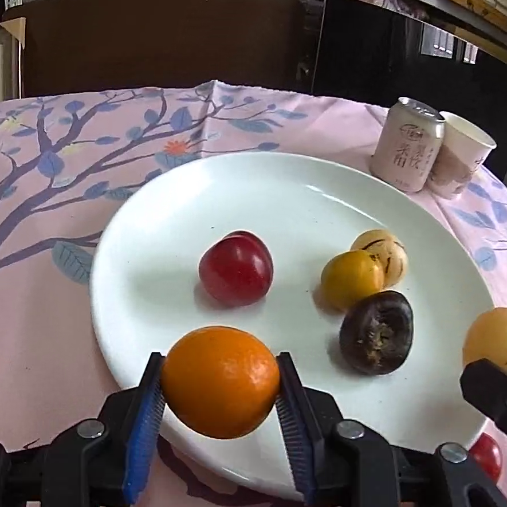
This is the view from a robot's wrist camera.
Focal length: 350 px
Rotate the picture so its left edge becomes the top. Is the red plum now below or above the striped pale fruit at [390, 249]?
Above

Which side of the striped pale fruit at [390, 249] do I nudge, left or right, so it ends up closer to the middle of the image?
Right

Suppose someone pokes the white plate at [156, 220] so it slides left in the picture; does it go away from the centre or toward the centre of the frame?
Away from the centre

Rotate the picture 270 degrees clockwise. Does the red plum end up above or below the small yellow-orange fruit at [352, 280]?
Below

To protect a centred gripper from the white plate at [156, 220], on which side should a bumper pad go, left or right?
Left

